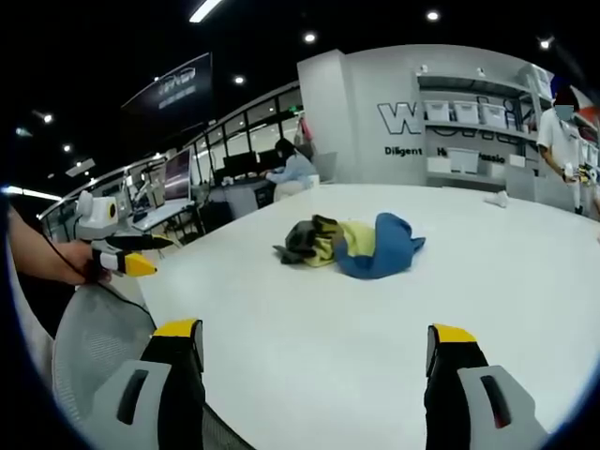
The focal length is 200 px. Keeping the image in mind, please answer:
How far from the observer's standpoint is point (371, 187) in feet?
3.476

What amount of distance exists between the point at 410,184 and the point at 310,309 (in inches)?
103.66

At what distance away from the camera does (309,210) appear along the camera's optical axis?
78.1 cm

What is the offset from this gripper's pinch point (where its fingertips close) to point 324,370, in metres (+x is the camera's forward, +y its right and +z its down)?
(0.063, 0.005, 0.102)

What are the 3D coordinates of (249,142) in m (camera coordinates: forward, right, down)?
(4.172, -1.434, -2.181)

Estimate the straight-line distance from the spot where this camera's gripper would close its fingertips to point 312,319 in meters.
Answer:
0.162

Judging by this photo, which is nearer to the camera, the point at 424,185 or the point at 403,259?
the point at 403,259

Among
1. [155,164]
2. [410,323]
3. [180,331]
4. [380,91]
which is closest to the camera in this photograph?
[180,331]

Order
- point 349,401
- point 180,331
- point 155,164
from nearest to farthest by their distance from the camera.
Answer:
point 180,331
point 349,401
point 155,164

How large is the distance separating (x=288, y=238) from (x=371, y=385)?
362 mm

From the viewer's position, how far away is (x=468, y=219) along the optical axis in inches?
19.42

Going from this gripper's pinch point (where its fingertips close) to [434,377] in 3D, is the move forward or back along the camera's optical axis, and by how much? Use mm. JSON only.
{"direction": "back", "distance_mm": 71}

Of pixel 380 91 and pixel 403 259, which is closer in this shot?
pixel 403 259

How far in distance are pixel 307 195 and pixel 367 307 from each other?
83.7 centimetres

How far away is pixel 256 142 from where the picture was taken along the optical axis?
4101 millimetres

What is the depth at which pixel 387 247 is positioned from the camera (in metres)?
0.342

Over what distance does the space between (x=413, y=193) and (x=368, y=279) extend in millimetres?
692

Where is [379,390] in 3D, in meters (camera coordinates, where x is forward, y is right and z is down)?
(0.153, 0.073, 0.165)

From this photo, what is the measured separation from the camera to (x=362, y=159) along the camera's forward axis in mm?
2624

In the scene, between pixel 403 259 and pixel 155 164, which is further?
pixel 155 164

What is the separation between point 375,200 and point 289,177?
5.427ft

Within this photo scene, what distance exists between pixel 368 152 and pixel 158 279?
275.5 cm

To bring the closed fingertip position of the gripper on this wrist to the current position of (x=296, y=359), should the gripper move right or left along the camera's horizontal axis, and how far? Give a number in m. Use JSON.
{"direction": "left", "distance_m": 0.029}

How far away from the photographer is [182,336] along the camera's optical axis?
0.075 meters

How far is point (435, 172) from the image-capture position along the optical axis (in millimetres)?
1690

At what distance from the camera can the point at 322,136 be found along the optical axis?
8.398 ft

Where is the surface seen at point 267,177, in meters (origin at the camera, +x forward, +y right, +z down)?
(2.315, -0.524, -0.693)
